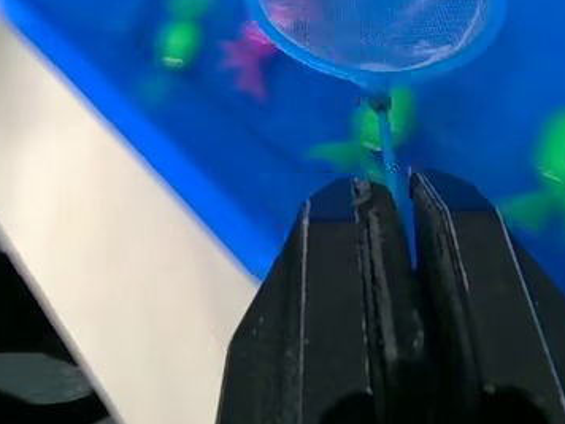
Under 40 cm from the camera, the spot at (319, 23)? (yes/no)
Yes
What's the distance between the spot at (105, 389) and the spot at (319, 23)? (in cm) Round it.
23 cm
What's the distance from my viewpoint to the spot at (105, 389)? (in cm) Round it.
32 cm
